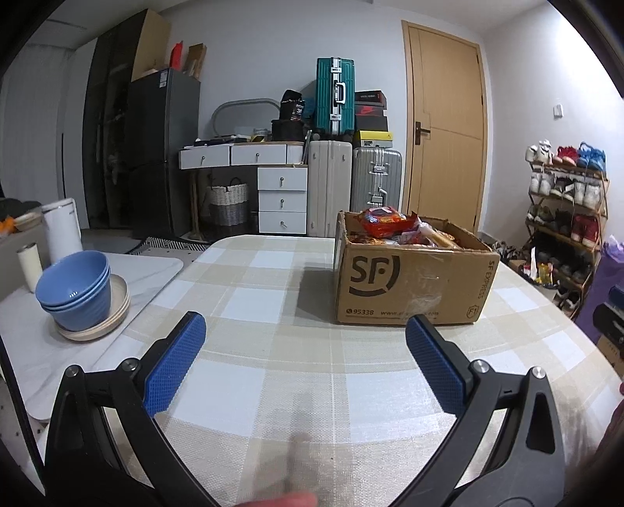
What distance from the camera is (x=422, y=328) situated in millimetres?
83

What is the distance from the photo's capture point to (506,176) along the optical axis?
158.3 cm

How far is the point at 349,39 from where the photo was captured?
1528 mm

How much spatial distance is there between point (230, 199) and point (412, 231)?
5.033ft

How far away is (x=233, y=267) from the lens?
0.416 metres

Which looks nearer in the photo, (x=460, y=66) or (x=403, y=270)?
(x=403, y=270)

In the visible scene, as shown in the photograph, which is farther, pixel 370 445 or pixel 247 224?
pixel 247 224

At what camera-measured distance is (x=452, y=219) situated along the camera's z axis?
203.3 centimetres

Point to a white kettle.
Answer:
(62, 230)

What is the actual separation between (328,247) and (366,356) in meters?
0.295

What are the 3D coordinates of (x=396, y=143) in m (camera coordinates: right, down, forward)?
(0.775, -0.876, 1.847)

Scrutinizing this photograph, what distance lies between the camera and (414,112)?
1.743 m

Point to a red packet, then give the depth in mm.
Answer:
[385, 221], 264 mm

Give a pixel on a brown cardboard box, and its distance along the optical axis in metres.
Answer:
(413,288), 0.247 metres

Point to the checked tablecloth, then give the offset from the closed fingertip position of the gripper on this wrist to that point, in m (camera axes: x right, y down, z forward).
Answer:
[272,374], offset (-0.032, 0.090, 0.074)

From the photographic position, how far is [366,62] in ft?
5.266

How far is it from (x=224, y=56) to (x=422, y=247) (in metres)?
2.360

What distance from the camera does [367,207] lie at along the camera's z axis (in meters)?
1.565

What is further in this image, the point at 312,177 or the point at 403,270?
the point at 312,177

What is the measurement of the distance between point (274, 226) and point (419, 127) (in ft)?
5.023

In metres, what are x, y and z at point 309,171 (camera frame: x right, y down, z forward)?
(0.020, -0.482, 1.526)

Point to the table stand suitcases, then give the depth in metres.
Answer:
[335, 101], 1.394 metres
